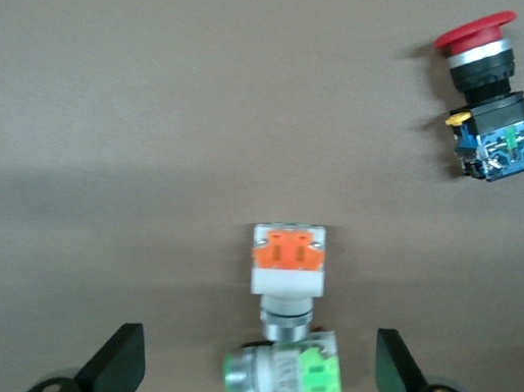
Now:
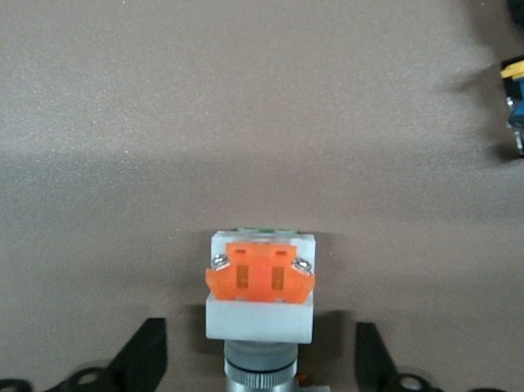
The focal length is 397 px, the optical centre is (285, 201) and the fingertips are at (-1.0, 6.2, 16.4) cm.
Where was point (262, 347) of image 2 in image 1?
[289, 300]
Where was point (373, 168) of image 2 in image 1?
[364, 181]
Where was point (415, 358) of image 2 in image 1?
[392, 315]
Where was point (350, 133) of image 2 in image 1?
[347, 158]
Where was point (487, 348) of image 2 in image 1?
[444, 307]
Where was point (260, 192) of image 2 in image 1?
[286, 198]
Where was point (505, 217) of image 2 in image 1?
[454, 215]
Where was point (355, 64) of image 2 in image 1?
[351, 111]
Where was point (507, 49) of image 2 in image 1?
[454, 102]
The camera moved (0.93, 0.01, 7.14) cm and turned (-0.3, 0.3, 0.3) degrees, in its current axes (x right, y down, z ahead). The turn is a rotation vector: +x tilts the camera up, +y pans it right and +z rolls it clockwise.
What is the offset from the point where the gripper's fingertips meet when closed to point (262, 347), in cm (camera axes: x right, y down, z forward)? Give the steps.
In image 1: (289, 300)
Lens distortion: small
Corrected for the turn = (289, 300) rotated by (0.3, -0.3, -0.3) degrees = (287, 298)
Shift in y = 298 - 347 = -49 px
Pixels from centre = 298 - 201 = 97 px
Depth = (focal length · move down - pixels from centre · move ahead) / shift = (397 · 0.01 - 97 · 7.14) / (-49) = (3.97 - 692.58) / (-49) = -688.61 / (-49) = 14.1 cm
Right of the camera = (x - centre x) · depth / focal length = (262 - 285) · 14.1 / 397 = -0.8 cm
Down from the camera = (y - centre y) · depth / focal length = (347 - 201) · 14.1 / 397 = 5.2 cm
From the fingertips = (right, down, depth) - fingertips = (-0.8, 5.2, 14.1) - (-1.0, 6.2, 16.4) = (0.2, -1.0, -2.3) cm
Between the fingers? maybe
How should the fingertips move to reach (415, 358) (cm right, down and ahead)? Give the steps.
In image 1: (392, 315)
Lens distortion: small
Corrected for the turn = (392, 315) rotated by (0.3, -0.3, -0.3) degrees = (390, 312)
Shift in y = 312 - 358 = -46 px
Pixels from centre = 312 - 201 = 111 px
Depth = (focal length · move down - pixels from centre · move ahead) / shift = (397 · 0.01 - 111 · 7.14) / (-46) = (3.97 - 792.54) / (-46) = -788.57 / (-46) = 17.1 cm
Right of the camera = (x - centre x) · depth / focal length = (415 - 285) · 17.1 / 397 = 5.6 cm
Down from the camera = (y - centre y) · depth / focal length = (358 - 201) · 17.1 / 397 = 6.8 cm
From the fingertips = (right, down, depth) - fingertips = (5.6, 6.8, 17.1) - (-1.0, 6.2, 16.4) = (6.6, 0.6, 0.7) cm
Between the fingers? no
